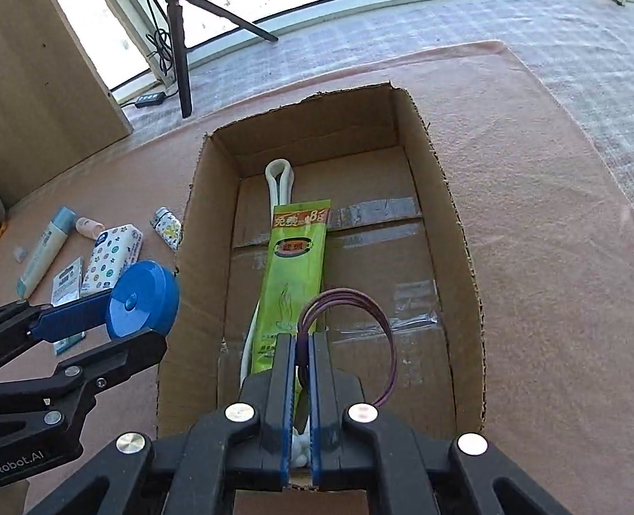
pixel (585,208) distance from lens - 22.1 cm
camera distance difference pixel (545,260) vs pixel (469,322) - 5.1 cm
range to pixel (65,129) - 43.9 cm
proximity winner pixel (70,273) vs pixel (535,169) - Pixel (535,169)
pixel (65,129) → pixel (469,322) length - 60.9 cm
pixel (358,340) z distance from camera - 22.3 cm
